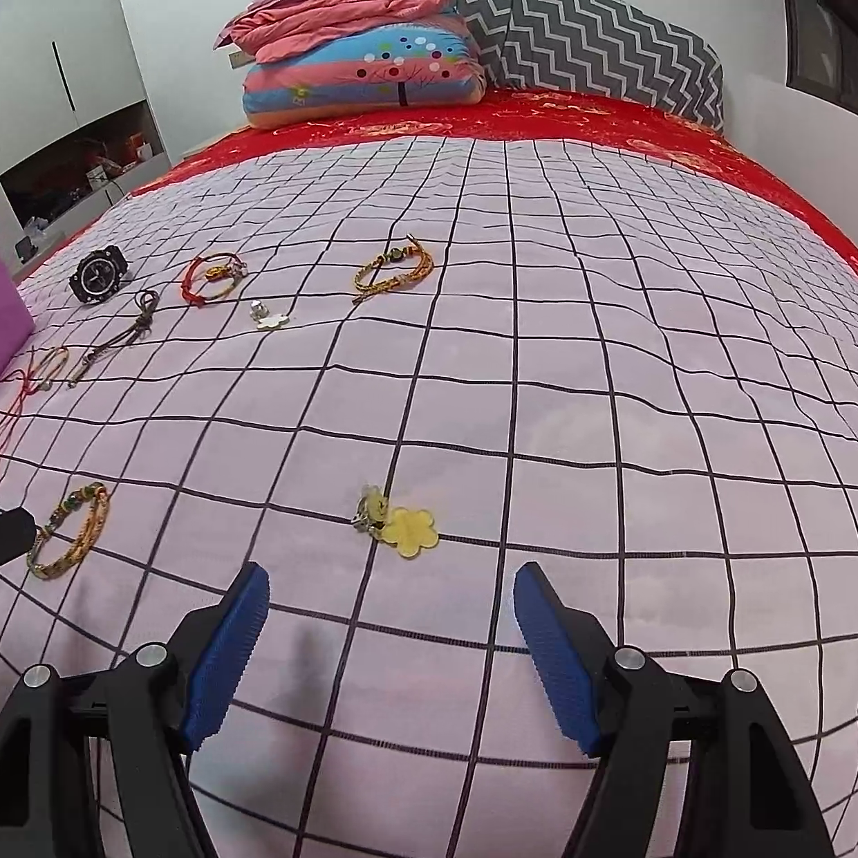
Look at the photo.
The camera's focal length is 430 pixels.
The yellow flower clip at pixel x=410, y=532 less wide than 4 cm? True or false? True.
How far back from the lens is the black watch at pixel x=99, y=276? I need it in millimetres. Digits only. 322
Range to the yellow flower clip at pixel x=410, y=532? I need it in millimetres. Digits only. 155
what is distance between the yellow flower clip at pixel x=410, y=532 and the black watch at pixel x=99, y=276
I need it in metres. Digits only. 0.411
